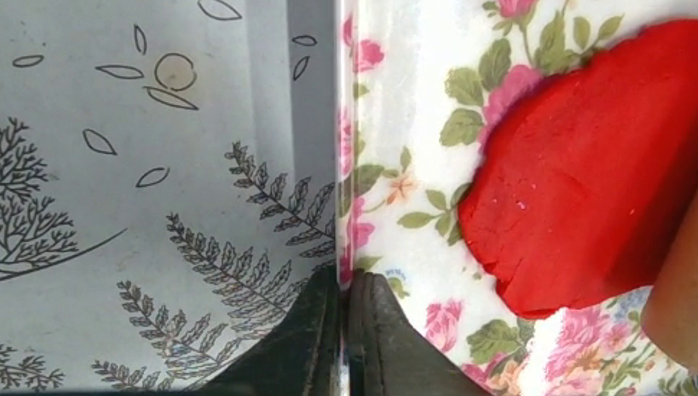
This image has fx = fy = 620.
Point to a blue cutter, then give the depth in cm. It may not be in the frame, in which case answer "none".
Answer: none
